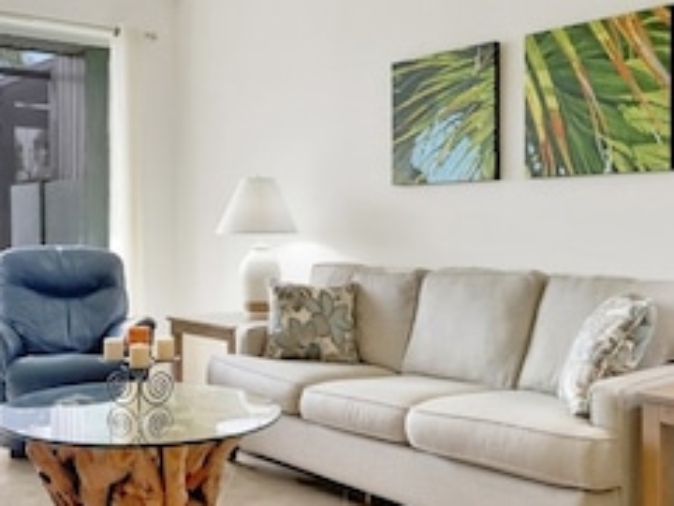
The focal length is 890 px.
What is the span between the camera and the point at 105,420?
267cm

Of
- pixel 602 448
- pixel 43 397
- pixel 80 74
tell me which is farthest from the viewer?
pixel 80 74

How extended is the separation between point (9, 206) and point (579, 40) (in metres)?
3.35

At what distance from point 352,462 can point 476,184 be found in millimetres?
1386

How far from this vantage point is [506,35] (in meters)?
3.94

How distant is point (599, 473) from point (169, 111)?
3926 mm

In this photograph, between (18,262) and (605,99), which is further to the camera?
(18,262)

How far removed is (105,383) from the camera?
380 centimetres

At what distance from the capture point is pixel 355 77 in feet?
15.1

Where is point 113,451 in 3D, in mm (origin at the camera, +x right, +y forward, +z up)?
(-648, 2496, -572)

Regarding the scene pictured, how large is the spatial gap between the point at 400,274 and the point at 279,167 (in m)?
1.23

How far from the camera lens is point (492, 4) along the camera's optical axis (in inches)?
157

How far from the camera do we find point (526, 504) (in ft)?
9.31

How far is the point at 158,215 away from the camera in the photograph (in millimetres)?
5703

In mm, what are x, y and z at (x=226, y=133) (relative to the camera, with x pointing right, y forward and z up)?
(-694, 5422, 724)

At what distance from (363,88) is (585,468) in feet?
8.02

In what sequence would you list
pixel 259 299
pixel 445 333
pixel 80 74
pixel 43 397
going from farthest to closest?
pixel 80 74 > pixel 259 299 > pixel 445 333 > pixel 43 397

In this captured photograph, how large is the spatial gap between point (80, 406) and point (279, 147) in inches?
96.9

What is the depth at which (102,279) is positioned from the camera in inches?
180

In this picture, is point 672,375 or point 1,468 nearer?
point 672,375

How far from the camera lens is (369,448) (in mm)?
3338

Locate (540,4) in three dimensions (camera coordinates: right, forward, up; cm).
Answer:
(80, 382, 101)

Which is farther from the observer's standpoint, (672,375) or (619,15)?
(619,15)
